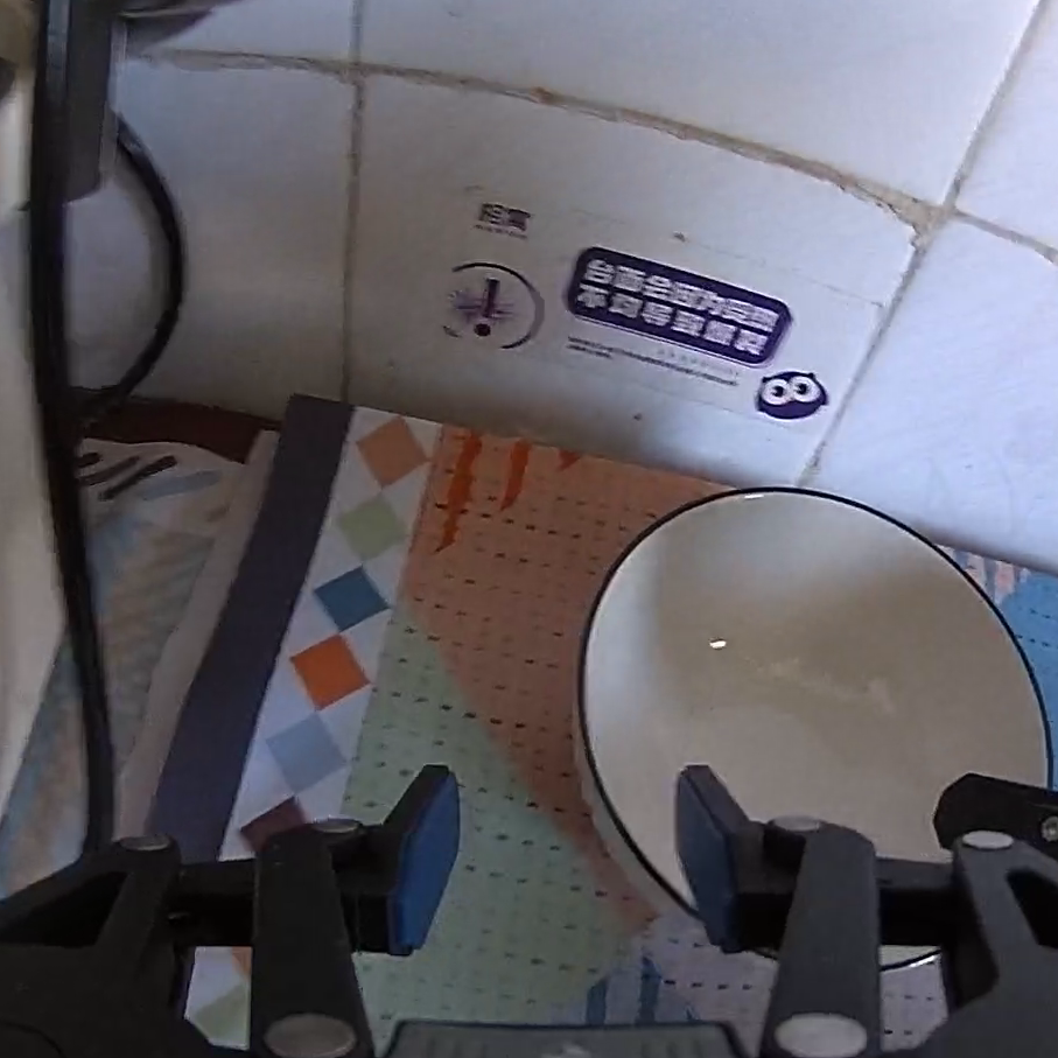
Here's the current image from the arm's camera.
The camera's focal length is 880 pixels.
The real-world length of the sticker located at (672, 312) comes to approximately 0.063 meters.
